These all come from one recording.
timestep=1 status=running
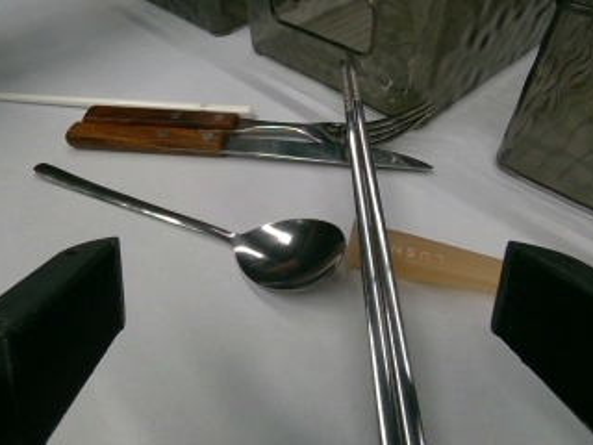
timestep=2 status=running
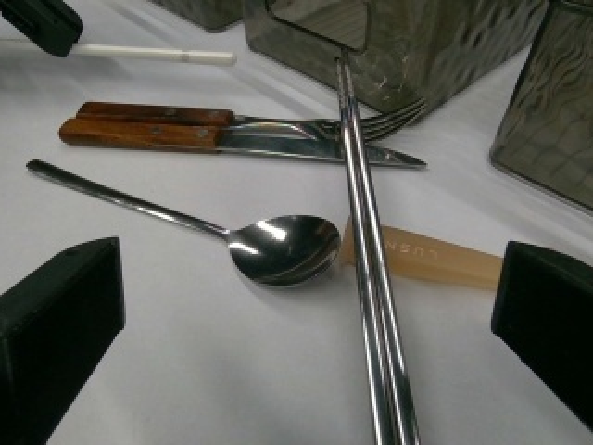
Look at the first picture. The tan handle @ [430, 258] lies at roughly 6 in from the camera.
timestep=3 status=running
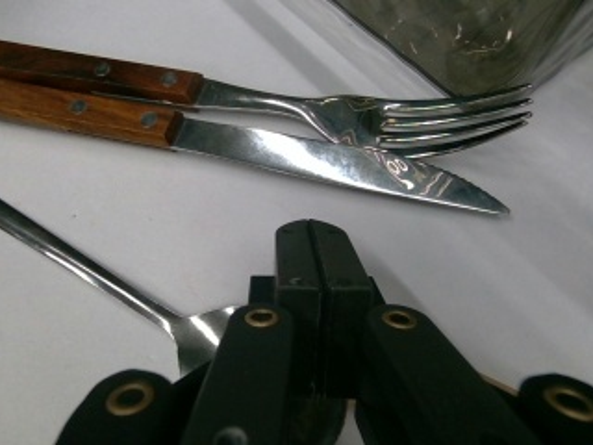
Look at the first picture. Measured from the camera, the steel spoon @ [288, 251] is 6 in away.
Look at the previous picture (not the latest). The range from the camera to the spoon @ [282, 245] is 6 in.
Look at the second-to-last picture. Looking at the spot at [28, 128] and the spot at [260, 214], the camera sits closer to the spot at [260, 214].
